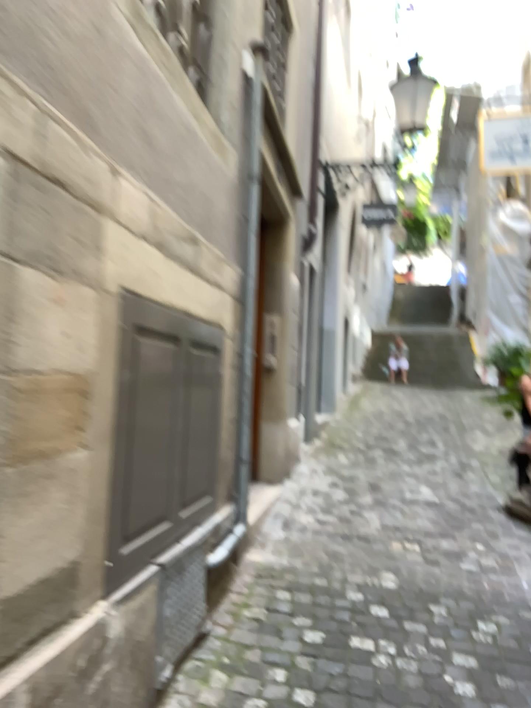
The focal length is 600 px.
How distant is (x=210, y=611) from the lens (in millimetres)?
2643

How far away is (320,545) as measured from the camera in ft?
11.4

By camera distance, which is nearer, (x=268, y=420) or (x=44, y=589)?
(x=44, y=589)

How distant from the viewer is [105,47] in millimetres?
1607

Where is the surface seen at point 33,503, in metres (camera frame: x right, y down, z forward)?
(-0.51, 0.33, 1.31)

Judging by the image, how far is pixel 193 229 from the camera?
2.41 meters

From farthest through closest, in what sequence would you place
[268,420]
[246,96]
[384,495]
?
[268,420] → [384,495] → [246,96]

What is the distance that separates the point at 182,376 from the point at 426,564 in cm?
187

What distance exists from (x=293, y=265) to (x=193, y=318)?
105 inches

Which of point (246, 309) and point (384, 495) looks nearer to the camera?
point (246, 309)

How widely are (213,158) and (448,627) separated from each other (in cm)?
232

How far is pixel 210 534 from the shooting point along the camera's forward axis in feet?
8.73

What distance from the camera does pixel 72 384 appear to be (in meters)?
1.45

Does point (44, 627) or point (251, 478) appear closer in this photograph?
point (44, 627)

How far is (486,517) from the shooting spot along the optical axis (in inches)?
164

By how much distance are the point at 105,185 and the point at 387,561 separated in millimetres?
2549

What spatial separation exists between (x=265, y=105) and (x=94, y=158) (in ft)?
7.92

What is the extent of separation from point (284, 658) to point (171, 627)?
1.55ft

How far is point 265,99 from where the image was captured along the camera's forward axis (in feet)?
12.0

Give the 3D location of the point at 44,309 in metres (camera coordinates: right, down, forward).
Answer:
(-0.49, -0.09, 1.32)

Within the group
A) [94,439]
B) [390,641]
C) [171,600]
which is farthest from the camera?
[390,641]

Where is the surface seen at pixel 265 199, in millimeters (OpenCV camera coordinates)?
(-9, -1171, 4578)

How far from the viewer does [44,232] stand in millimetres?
1314
